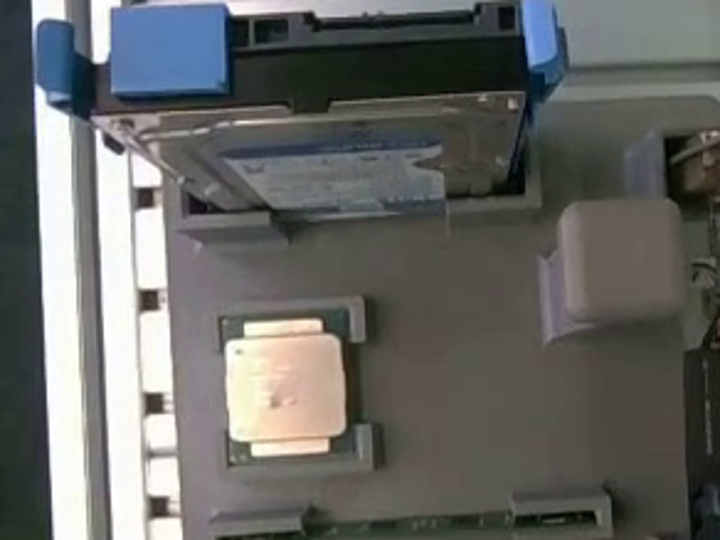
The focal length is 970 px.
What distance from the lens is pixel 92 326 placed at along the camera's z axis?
0.394 meters

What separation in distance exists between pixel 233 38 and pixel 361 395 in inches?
6.73

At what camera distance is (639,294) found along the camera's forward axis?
0.228 meters

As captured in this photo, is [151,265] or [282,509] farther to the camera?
[151,265]

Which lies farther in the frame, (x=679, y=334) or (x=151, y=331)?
(x=151, y=331)

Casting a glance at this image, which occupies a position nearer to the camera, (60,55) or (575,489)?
(60,55)

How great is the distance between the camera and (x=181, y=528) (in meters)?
0.377

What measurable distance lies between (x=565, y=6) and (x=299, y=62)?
0.189 metres

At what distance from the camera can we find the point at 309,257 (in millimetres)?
375

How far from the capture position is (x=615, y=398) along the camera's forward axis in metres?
0.358

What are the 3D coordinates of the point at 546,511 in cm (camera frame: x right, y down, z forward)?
(6.6, 8.6, 33.6)

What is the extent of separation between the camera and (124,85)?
22.8 centimetres

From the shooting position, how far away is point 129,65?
9.02 inches

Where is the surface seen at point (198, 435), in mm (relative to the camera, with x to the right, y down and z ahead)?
(-60, 63, 374)

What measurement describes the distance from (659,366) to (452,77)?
0.586 ft

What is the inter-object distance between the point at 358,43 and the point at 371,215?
148mm

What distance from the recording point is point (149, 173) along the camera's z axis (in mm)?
394

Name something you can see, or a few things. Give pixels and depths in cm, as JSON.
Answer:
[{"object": "square CPU", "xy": [287, 388], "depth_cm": 35.8}, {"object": "hard drive", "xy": [329, 134], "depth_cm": 24.9}]
